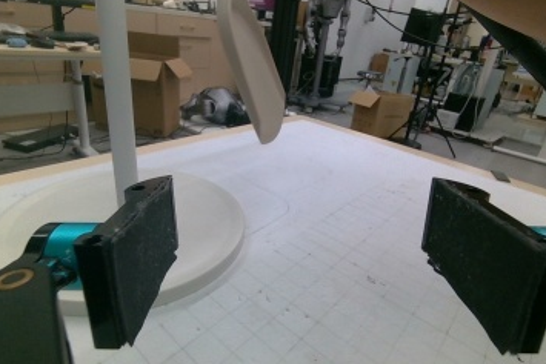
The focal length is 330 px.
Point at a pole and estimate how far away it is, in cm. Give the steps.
Position in the image: (117, 95)
Edge pixels: (104, 100), (130, 98)
Apparent span = √((130 − 104)² + (100 − 98)²) = 26 px
Physical span ≈ 1.9 cm
Distance = focal length × physical span ÷ apparent span = 330 × 1.9 ÷ 26 = 24.1 cm
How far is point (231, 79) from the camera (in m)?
3.10
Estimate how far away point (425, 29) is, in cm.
321.5
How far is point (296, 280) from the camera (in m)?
0.27
